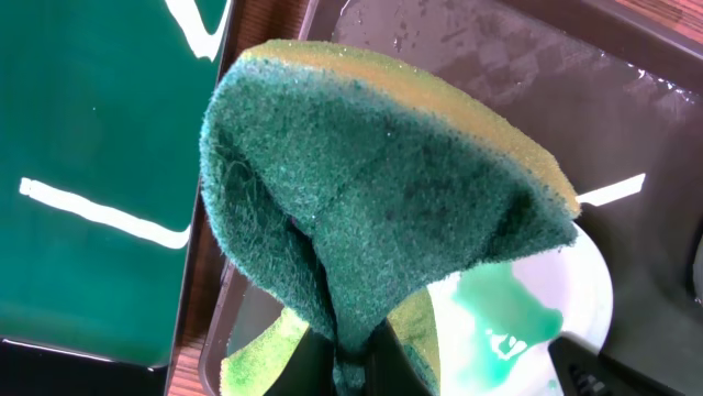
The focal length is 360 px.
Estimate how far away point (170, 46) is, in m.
0.16
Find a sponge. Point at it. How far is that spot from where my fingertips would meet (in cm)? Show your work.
Where the fingertips would meet: at (348, 325), depth ≈ 9.5 cm
Sponge: at (379, 187), depth ≈ 6.3 cm
Forward = object depth − fingertip depth = 6.3 − 9.5 = -3.2 cm
Right of the fingertips ≈ 0.6 cm
Down from the fingertips ≈ -3.6 cm
Total distance = √(forward² + right² + down²) = √((-3.2)² + 0.6² + (-3.6)²) = 4.9 cm
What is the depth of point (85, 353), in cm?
22.5
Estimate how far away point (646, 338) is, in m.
0.24
